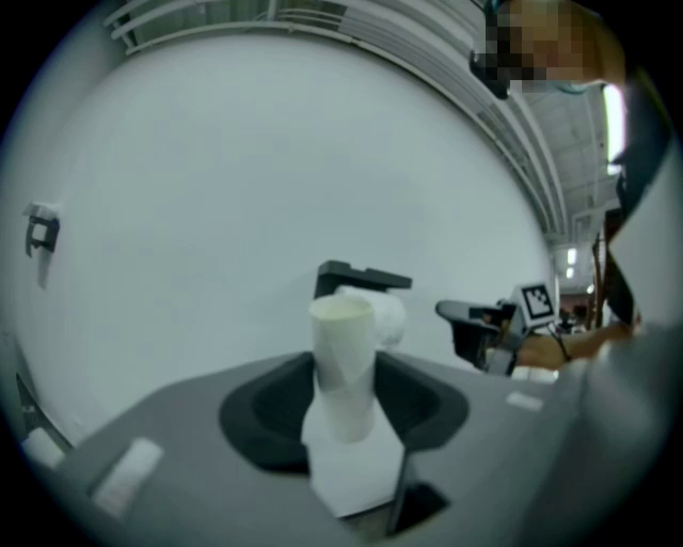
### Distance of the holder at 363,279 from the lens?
Approximately 25.2 centimetres.

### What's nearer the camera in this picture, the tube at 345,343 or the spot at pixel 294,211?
The tube at 345,343.

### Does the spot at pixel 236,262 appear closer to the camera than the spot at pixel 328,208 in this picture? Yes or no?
Yes.

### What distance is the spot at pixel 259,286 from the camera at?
Approximately 28.5 centimetres.

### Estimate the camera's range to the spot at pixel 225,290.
Approximately 26.3 centimetres.

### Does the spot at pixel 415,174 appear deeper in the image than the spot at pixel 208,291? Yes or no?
Yes.

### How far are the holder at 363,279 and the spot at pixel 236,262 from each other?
Approximately 23.8 centimetres.

